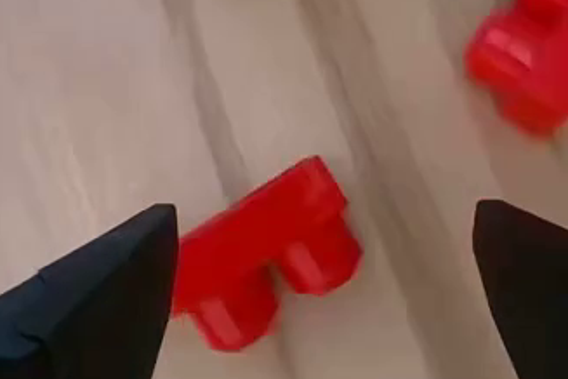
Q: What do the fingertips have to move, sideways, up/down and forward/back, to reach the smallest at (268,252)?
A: 11 millimeters left; 37 millimeters down; 55 millimeters forward
